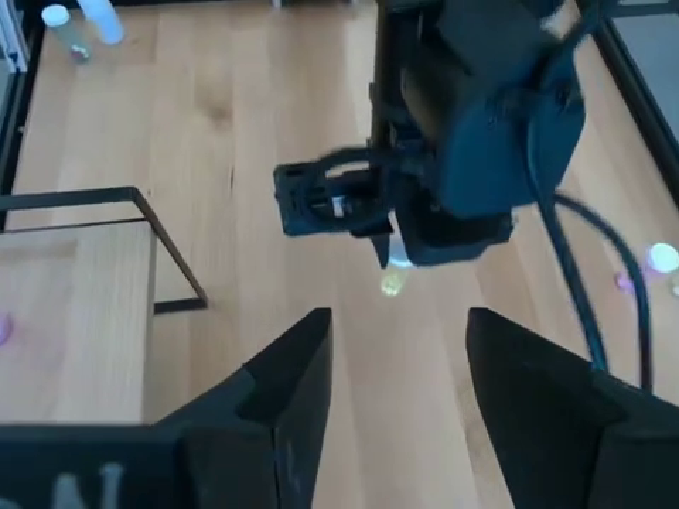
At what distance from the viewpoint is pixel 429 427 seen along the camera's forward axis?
0.396 meters

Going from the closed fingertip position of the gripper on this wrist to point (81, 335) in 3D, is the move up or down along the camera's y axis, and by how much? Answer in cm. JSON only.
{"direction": "down", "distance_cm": 3.2}

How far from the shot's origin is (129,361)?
27.2 cm

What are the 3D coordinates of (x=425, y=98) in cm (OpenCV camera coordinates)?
(3.5, -6.4, 18.4)

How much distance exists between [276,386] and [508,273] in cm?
42.9

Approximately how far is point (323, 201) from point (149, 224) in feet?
0.392

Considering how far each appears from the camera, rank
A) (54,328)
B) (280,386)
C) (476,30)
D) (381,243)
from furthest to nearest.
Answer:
1. (381,243)
2. (54,328)
3. (476,30)
4. (280,386)

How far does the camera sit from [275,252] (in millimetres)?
464

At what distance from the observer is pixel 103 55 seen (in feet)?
1.874

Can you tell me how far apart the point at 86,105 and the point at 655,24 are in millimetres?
2259

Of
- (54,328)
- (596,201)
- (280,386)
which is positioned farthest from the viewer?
(596,201)

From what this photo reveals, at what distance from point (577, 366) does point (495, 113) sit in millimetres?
117

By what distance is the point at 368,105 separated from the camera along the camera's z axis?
54.5 centimetres

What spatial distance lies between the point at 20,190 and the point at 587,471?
584 millimetres

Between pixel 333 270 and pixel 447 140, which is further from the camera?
pixel 333 270

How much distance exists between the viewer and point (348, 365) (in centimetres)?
41.8

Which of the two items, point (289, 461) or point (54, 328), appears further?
point (54, 328)

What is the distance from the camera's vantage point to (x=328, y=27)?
1.962ft

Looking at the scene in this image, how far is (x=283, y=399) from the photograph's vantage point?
6.7 centimetres

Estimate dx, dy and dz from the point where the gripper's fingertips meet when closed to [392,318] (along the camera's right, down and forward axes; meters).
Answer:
(0.038, 0.044, 0.328)

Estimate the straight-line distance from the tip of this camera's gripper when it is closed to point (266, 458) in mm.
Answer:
54

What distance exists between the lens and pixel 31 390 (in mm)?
265

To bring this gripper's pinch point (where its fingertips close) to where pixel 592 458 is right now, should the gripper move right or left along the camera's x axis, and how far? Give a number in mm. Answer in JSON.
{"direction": "right", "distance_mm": 20}

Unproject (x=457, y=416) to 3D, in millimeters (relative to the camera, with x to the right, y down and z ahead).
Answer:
(105, 143, 400)

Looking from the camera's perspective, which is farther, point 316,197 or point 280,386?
point 316,197

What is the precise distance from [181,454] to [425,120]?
0.170 m

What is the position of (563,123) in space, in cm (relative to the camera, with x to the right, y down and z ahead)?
(8.5, -5.0, 16.9)
